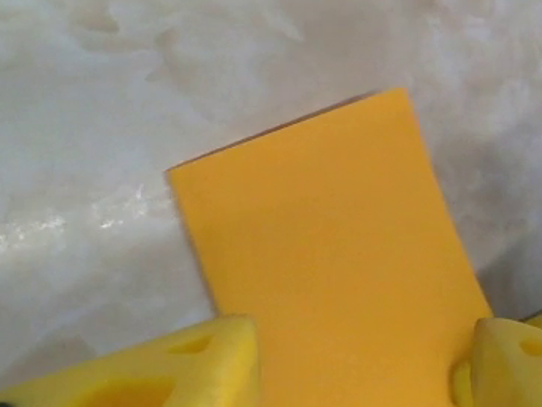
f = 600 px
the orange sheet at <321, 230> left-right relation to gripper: Left.
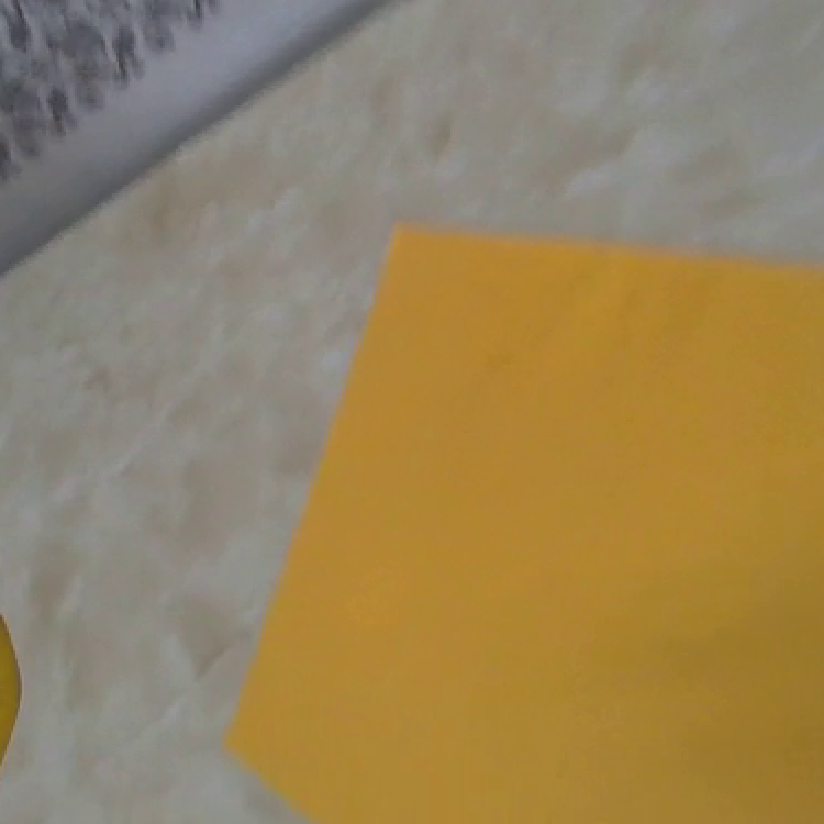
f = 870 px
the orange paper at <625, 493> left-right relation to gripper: Right.
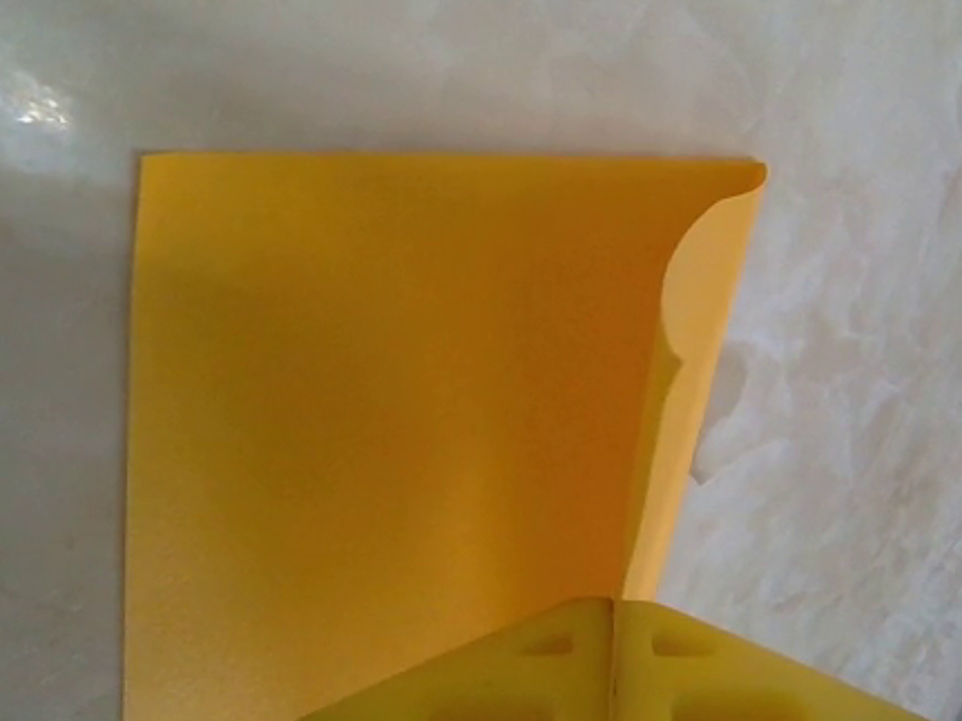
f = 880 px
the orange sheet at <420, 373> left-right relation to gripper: Left.
